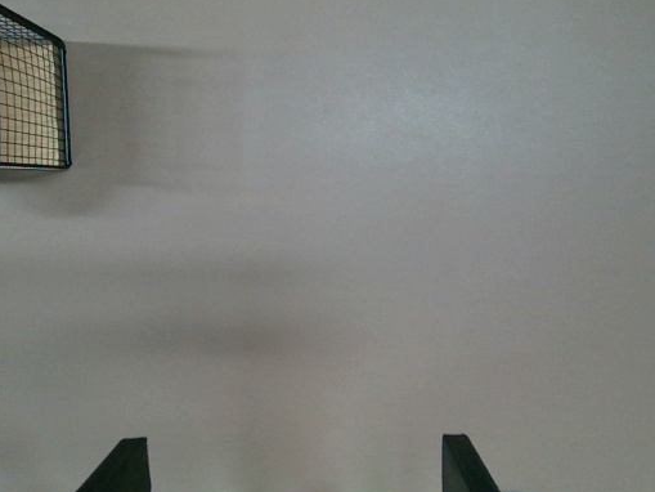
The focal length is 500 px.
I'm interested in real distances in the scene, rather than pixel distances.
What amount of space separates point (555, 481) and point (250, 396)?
45.7 centimetres

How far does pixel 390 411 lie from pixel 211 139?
43.9 centimetres

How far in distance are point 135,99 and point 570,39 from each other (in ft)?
1.81

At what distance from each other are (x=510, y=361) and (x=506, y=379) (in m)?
0.03

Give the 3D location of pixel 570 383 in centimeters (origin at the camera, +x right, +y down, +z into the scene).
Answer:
(33.9, 19.1, 68.3)

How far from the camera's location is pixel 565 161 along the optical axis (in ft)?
2.11

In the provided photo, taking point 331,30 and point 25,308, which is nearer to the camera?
point 331,30

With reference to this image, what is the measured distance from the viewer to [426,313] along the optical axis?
26.37 inches

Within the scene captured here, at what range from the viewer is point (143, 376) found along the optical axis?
0.68m

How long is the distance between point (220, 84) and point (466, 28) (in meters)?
0.31

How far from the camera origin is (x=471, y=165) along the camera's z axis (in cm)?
64.5

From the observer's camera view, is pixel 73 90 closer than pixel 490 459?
Yes

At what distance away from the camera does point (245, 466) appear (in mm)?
697

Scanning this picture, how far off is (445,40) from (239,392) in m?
0.53

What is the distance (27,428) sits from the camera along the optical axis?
0.69 metres

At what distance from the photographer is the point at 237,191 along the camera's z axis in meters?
0.65

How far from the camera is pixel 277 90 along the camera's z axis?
63.4cm

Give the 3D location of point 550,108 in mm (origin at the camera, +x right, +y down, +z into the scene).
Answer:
(283, -174, 636)

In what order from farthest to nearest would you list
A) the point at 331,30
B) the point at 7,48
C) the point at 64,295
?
the point at 64,295 → the point at 331,30 → the point at 7,48

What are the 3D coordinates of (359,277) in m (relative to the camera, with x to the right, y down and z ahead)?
(0.043, 0.042, 0.663)

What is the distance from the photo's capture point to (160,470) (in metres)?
0.70

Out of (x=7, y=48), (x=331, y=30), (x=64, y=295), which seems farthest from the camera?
(x=64, y=295)

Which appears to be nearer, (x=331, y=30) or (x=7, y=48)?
(x=7, y=48)
